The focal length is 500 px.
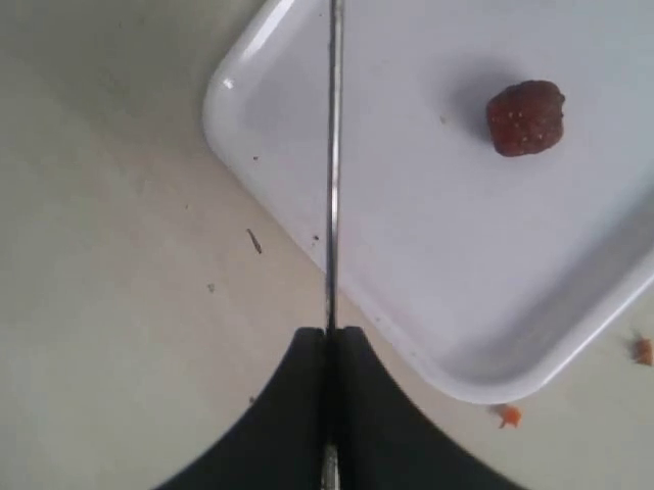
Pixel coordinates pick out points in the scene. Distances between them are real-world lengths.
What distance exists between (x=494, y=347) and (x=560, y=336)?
0.076 ft

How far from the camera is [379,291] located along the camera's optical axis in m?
0.202

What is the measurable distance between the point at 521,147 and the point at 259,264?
123 mm

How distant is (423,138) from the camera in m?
0.203

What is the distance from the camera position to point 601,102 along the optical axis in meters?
0.177

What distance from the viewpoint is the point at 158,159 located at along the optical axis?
0.886ft

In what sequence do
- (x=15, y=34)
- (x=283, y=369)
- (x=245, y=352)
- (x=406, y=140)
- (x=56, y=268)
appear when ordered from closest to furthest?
(x=283, y=369) < (x=406, y=140) < (x=245, y=352) < (x=56, y=268) < (x=15, y=34)

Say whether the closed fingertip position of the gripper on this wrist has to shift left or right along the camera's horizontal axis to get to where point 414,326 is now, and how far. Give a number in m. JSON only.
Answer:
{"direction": "right", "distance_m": 0.033}

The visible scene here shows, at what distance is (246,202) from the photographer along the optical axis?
24.0cm

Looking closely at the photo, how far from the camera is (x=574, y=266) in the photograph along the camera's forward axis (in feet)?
0.569

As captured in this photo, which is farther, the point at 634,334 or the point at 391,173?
the point at 391,173

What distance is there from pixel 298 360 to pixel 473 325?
0.349 ft

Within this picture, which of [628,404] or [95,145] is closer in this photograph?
[628,404]

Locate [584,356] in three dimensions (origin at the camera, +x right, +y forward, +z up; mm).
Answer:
(86, 169, -44)

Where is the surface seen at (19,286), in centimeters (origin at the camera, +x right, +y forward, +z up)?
(-18.4, 30.7, -3.7)

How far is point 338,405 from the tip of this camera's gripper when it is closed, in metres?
0.020

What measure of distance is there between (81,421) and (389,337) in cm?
18.1

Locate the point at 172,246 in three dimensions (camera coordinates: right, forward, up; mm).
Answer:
(-78, 257, -11)

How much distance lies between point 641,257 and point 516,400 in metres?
0.063

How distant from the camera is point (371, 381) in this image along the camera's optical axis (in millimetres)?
90

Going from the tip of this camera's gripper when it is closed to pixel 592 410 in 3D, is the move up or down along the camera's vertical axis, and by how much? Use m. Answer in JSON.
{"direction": "down", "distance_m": 0.027}

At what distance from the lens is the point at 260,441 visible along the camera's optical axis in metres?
0.072

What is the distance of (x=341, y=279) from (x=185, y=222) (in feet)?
0.311

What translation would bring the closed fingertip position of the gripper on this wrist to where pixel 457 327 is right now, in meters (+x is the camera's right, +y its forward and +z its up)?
(0.047, 0.068, -0.004)

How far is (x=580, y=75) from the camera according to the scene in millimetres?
181

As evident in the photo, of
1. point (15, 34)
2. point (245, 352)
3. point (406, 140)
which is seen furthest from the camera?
point (15, 34)

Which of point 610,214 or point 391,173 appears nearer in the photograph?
point 610,214
